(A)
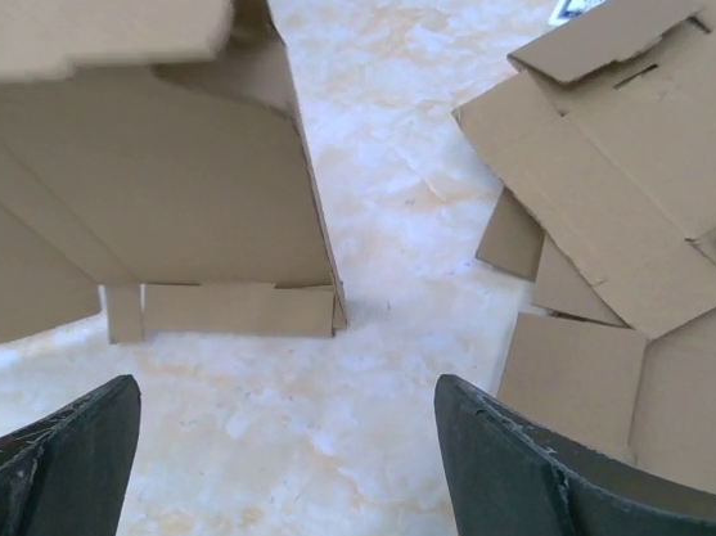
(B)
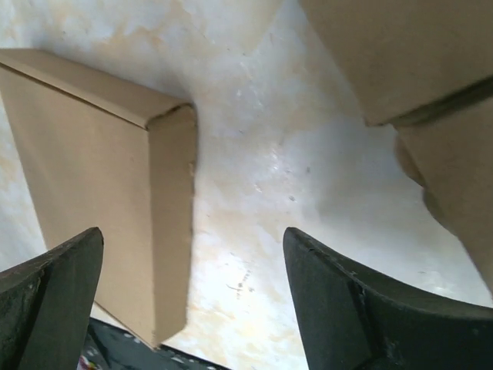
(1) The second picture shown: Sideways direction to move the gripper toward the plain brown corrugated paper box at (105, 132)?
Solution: Left
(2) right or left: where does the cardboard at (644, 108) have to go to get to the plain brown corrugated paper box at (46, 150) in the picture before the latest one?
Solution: Left
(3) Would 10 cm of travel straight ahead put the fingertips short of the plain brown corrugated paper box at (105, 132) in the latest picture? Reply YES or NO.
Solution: NO
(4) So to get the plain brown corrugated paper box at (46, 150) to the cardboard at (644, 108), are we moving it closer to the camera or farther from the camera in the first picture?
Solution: Farther
